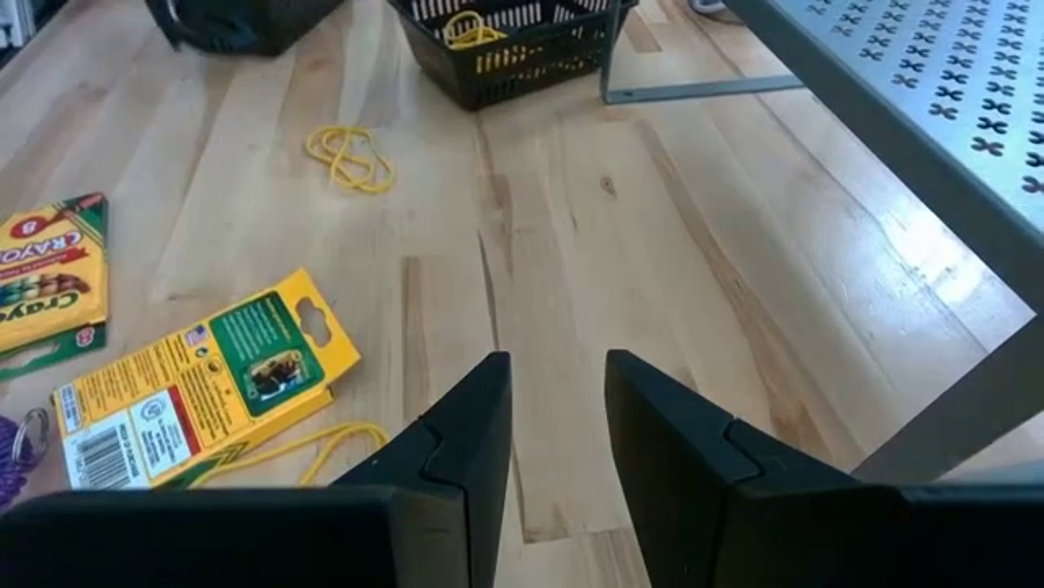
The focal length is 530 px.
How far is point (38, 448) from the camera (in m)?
0.213
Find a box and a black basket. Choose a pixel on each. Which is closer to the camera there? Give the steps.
Box: at (180, 407), depth ~ 22.0 cm
Black basket: at (548, 51), depth ~ 37.6 cm
Compare the depths: 22.0 < 37.6
Answer: box
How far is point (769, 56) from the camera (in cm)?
43.9
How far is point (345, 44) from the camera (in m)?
0.450
